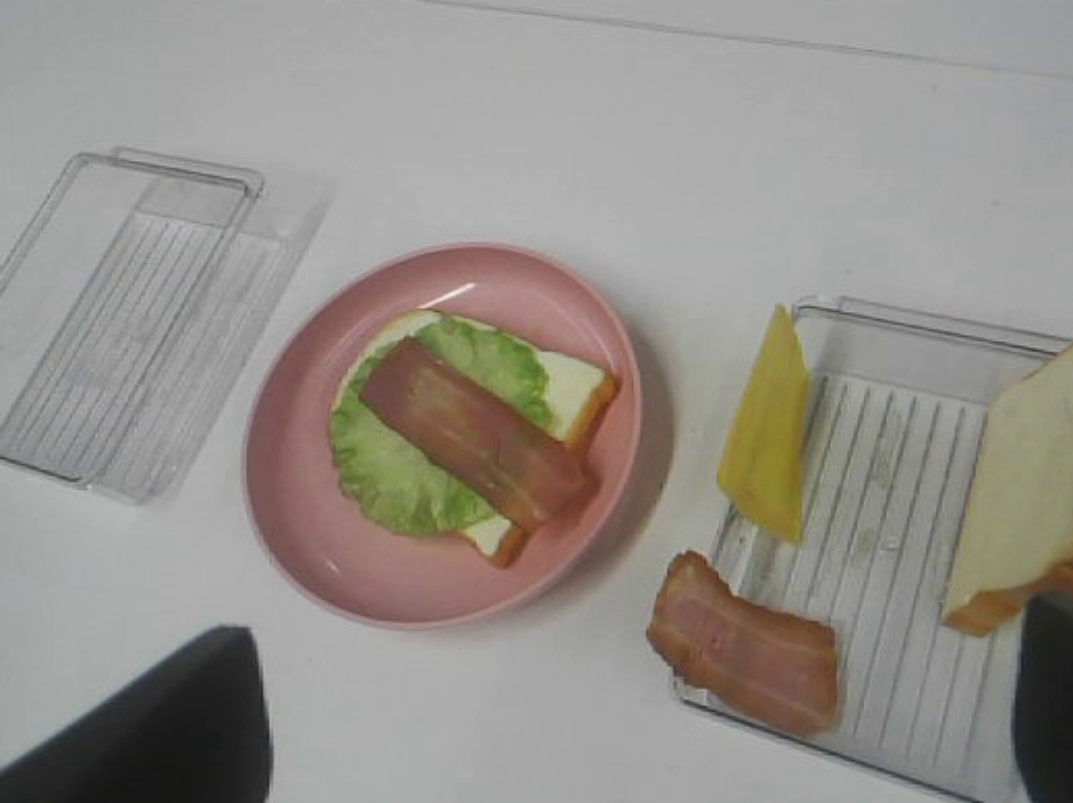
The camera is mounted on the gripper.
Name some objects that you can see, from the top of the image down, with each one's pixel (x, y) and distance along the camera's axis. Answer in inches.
- bread slice: [576, 392]; 20.0 in
- bacon slice: [465, 429]; 19.8 in
- yellow cheese slice: [761, 468]; 17.8 in
- green lettuce leaf: [392, 481]; 19.9 in
- pink plate: [313, 532]; 20.4 in
- bacon slice: [779, 669]; 17.6 in

